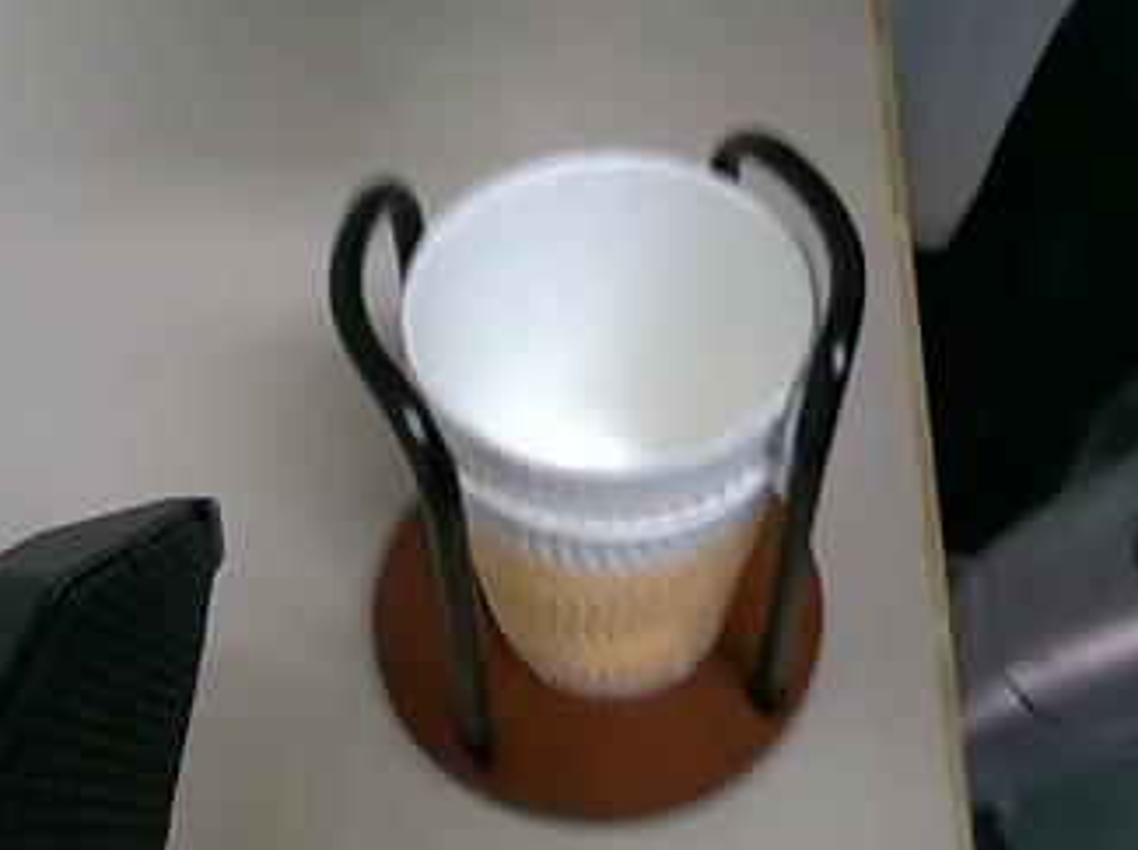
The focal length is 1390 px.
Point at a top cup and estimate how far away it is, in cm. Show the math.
Position in the image: (611, 306)
Edge pixels: (404, 335), (814, 335)
Size in pixels = 814 - 404 = 410 px
Actual size: about 6.7 cm
Distance from the camera = focal length * actual size / size in pixels = 1390 * 6.7 / 410 = 22.7 cm
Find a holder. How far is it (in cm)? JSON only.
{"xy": [523, 743], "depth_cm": 30.5}
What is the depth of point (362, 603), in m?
0.333
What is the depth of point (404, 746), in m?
0.314
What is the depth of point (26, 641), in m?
0.072
